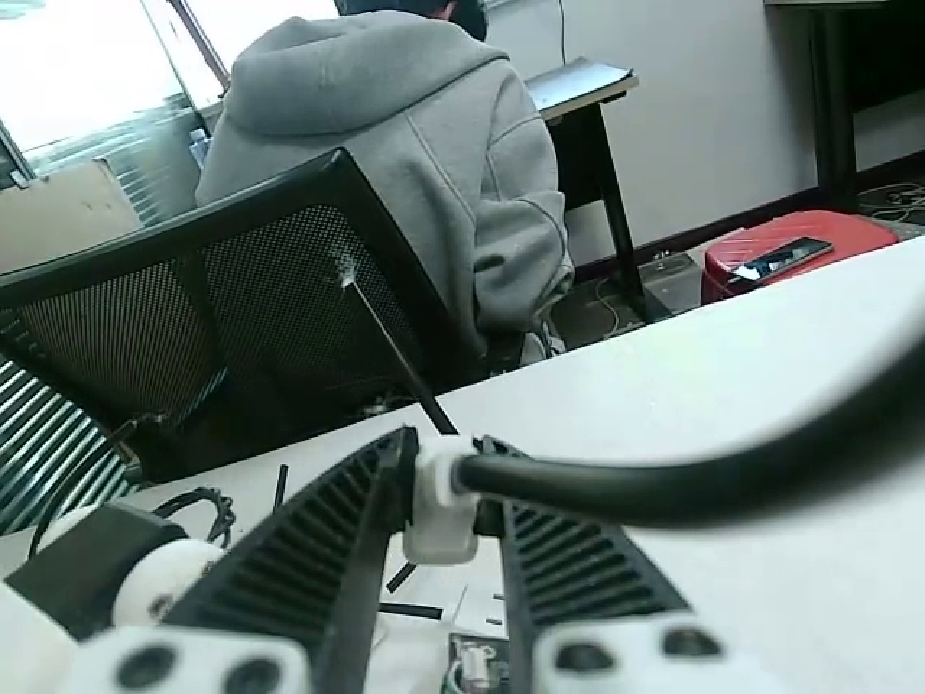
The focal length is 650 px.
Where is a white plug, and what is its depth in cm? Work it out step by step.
Location: (435, 506)
Opposite edges: (414, 497), (479, 502)
Size in the image = √((479 − 414)² + (502 − 497)²) = 65 px
Actual size ≈ 1.2 cm
Depth = focal length × actual size ÷ size in the image = 650 × 1.2 ÷ 65 = 12.0 cm
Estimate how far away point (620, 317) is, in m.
1.200
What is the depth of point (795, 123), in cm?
154.1
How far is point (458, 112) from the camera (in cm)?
61.4
